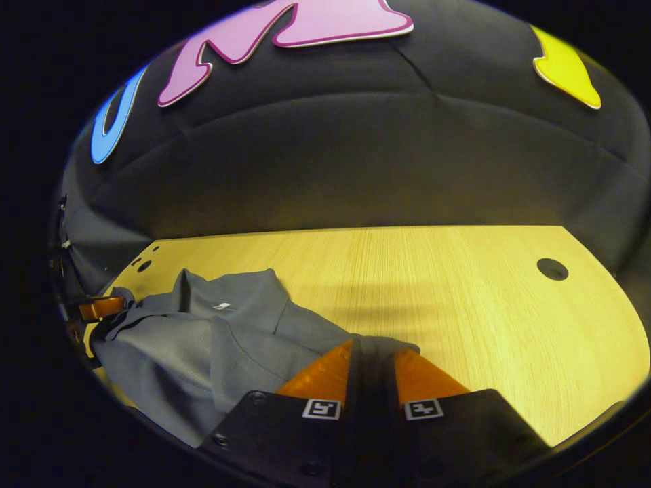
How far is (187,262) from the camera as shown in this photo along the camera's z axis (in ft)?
1.30

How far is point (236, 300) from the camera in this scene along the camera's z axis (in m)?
0.25

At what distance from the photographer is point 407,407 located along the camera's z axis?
5.4cm

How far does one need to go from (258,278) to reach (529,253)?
38.2cm

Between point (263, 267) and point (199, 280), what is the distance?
0.11m

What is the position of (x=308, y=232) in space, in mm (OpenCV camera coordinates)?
(-30, -22, 377)

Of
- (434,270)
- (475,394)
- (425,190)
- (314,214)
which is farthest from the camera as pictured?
(314,214)

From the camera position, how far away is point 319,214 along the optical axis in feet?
1.14

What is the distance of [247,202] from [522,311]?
16.62 inches

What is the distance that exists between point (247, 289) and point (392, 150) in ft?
0.87

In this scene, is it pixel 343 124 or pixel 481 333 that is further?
pixel 343 124

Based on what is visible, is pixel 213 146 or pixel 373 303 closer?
pixel 373 303

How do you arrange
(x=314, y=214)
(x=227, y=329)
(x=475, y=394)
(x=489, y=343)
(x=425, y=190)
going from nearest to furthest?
(x=475, y=394)
(x=489, y=343)
(x=227, y=329)
(x=425, y=190)
(x=314, y=214)

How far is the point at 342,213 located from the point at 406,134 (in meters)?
0.17

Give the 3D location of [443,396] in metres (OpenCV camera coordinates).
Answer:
(0.045, 0.074, 0.059)

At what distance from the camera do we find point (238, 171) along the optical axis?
0.977 ft

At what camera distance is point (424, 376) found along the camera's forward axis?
3.14 inches

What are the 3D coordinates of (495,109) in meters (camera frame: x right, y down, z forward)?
(0.182, -0.184, 0.144)

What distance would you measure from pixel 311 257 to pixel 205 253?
0.25 meters

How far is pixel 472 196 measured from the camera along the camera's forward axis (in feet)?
0.83

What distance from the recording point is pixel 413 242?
296 mm

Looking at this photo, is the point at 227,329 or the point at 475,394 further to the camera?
the point at 227,329

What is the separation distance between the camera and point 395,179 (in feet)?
0.87
